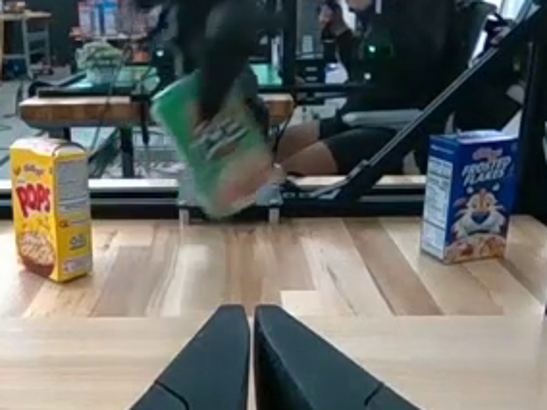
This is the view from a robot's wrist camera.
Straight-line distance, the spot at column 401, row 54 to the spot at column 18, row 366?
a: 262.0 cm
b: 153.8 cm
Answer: b
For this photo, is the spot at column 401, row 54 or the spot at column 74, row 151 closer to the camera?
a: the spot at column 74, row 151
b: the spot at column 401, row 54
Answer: a
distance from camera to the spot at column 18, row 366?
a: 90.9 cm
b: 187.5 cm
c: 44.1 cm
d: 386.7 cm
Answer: c
